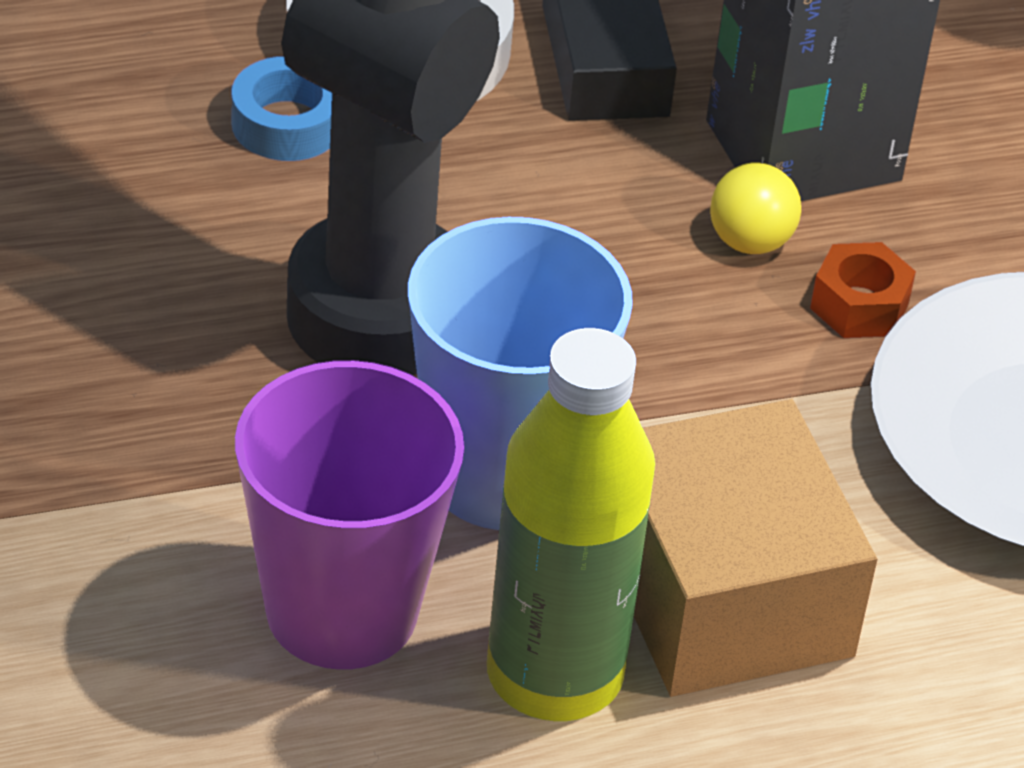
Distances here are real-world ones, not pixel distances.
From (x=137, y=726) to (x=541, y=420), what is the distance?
0.205 meters

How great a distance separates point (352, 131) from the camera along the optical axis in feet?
4.136

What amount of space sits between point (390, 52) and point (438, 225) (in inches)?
6.04

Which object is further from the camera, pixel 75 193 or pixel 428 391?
pixel 75 193

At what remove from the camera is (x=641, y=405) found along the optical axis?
52.66 inches

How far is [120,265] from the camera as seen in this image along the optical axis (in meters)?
1.375

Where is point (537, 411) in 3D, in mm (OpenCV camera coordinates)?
(9, 10, 1135)

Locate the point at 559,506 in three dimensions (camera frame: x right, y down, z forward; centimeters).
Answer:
(1.7, 4.4, 113.2)

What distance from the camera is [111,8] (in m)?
1.497

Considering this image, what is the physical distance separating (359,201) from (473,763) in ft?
0.781

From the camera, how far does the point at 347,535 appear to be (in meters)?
1.154

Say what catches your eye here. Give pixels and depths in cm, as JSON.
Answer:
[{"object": "cup", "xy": [504, 321], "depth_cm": 128.9}, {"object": "nut", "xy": [864, 273], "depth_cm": 139.1}]

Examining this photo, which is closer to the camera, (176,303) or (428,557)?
(428,557)

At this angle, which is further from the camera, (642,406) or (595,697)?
(642,406)

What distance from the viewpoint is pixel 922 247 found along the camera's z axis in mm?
1418

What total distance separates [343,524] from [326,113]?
325mm

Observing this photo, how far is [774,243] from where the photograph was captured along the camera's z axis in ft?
4.559

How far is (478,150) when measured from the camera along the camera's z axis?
1.444 meters
